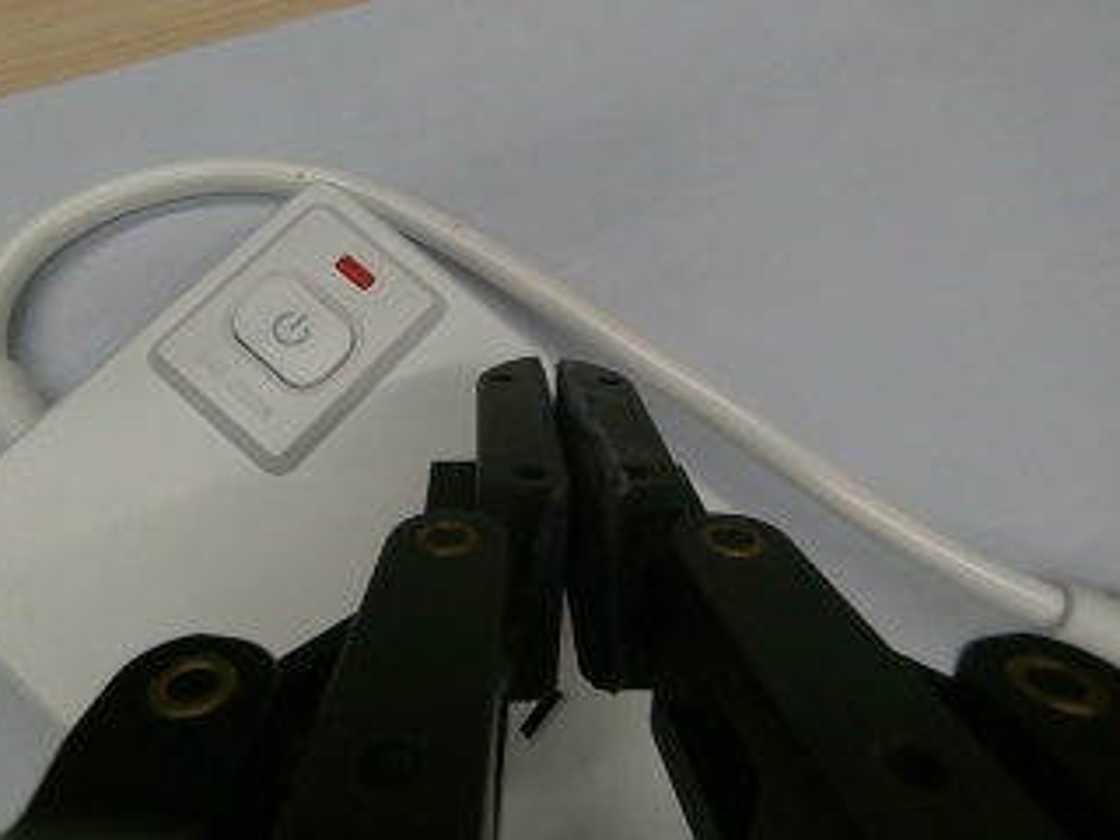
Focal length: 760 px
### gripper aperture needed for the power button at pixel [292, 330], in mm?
17

